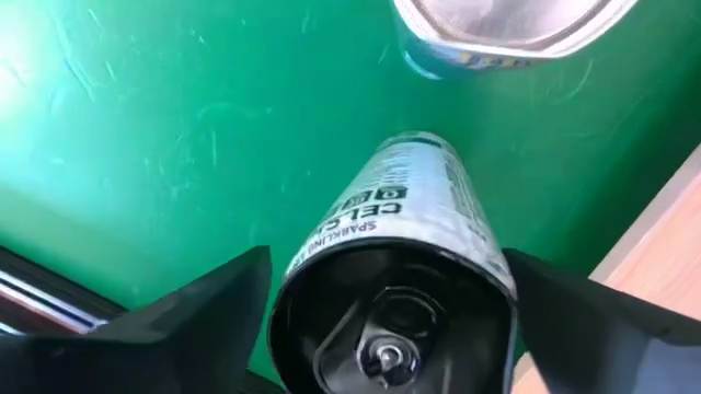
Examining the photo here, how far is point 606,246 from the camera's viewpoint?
0.212 m

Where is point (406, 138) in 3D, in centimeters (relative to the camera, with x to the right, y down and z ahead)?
(2.9, -3.4, 19.4)

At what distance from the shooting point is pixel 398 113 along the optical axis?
205mm

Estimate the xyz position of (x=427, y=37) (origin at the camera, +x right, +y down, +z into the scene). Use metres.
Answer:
(0.015, -0.033, 0.071)

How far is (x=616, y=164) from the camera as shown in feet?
0.643

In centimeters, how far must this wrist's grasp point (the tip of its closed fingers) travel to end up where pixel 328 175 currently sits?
12.2

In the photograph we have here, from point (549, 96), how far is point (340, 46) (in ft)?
0.385

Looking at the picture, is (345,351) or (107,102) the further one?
(107,102)

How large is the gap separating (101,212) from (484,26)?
29.0cm

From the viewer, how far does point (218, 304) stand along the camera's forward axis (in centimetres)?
7.3

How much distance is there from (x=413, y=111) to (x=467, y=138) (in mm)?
35

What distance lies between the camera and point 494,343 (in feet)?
0.289

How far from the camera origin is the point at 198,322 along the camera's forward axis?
6.5 cm

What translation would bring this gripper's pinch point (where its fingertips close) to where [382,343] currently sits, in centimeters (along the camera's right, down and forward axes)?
(-0.3, 1.7, -2.0)

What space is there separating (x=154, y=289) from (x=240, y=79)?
0.591 ft

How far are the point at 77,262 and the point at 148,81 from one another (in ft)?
0.545

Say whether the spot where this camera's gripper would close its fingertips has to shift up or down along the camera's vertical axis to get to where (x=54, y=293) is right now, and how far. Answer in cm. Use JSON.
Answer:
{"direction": "down", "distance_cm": 5.5}

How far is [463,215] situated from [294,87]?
145 mm

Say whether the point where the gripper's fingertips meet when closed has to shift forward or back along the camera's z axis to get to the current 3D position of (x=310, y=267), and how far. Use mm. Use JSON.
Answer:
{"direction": "back", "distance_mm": 21}

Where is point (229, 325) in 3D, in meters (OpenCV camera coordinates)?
(-0.028, 0.028, 0.078)

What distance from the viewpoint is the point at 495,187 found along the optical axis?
0.210m

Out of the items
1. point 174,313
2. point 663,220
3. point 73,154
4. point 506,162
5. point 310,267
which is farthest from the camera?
point 73,154

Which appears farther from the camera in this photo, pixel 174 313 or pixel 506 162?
pixel 506 162

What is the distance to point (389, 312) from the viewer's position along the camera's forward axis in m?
0.091

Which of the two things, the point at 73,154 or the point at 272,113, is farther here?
the point at 73,154

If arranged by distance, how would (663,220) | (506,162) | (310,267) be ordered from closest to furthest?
1. (310,267)
2. (663,220)
3. (506,162)

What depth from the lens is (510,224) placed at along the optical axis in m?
0.216
